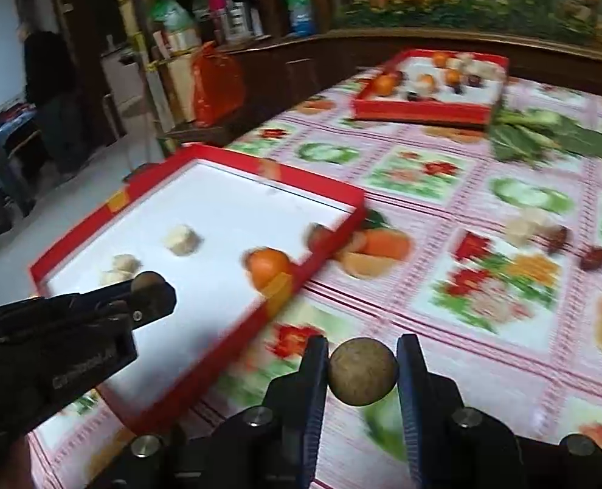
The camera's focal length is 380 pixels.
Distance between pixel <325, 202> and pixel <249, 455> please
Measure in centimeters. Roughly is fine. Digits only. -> 30
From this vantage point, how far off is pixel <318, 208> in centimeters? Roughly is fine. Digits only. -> 35
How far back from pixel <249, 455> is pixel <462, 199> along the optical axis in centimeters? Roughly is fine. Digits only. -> 26
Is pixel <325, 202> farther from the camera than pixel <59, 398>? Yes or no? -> yes
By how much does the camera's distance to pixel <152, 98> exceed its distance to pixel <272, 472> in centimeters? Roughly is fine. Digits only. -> 195
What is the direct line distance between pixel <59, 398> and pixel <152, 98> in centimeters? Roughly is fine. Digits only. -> 228
